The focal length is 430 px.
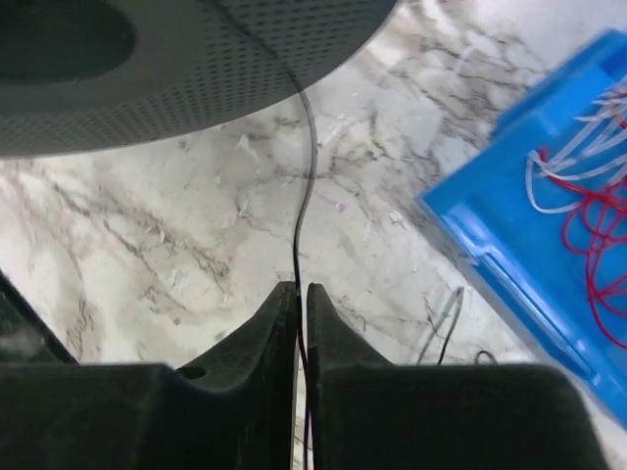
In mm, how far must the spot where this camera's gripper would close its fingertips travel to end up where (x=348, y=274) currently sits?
108

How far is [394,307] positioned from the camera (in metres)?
0.253

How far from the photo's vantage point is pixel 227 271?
26.2 cm

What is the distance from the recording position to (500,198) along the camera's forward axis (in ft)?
0.786

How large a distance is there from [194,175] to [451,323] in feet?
0.586

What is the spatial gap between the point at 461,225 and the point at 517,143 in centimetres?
5.6

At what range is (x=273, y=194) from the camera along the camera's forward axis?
0.844 feet

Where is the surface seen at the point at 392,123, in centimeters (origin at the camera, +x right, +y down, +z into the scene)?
(4.6, -6.5, 24.9)

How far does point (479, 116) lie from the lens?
243 mm

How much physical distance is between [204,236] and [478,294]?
168 mm

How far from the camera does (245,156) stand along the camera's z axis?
258 mm

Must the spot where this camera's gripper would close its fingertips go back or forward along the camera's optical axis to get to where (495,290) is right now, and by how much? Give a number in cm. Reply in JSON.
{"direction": "forward", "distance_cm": 6.7}

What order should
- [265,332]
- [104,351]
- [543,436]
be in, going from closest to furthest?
[543,436] < [265,332] < [104,351]

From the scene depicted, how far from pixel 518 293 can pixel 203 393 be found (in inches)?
7.34

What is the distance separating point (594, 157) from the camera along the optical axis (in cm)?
22.9

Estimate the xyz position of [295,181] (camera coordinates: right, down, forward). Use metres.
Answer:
(-0.011, -0.032, 0.256)

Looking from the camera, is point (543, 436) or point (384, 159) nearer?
point (543, 436)

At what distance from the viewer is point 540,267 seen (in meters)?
0.239

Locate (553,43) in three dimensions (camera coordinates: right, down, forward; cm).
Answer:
(13.6, -10.9, 23.8)

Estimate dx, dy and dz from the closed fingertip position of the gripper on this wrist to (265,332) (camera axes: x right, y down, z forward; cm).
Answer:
(-0.7, 0.2, -5.3)

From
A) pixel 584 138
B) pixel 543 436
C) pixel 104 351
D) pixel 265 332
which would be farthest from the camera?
pixel 104 351

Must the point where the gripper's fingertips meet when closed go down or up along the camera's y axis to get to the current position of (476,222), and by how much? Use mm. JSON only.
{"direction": "up", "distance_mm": 25}

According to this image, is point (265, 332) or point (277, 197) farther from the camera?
point (277, 197)

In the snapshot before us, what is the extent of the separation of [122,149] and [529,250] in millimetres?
251

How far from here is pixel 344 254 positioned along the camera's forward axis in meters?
0.254
